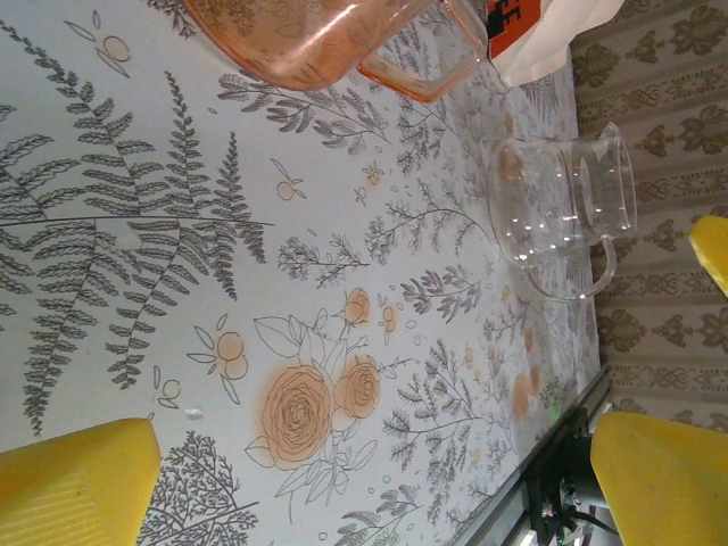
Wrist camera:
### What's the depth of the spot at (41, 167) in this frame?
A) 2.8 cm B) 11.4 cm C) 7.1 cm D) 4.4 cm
B)

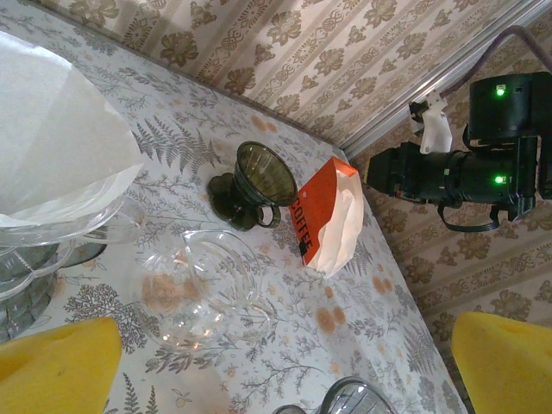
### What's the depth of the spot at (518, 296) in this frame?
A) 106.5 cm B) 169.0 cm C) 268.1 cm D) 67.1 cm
D)

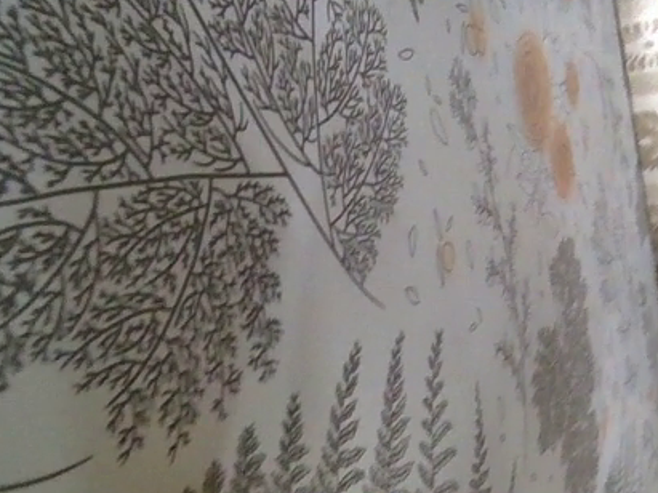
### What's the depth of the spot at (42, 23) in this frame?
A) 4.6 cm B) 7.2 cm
B)

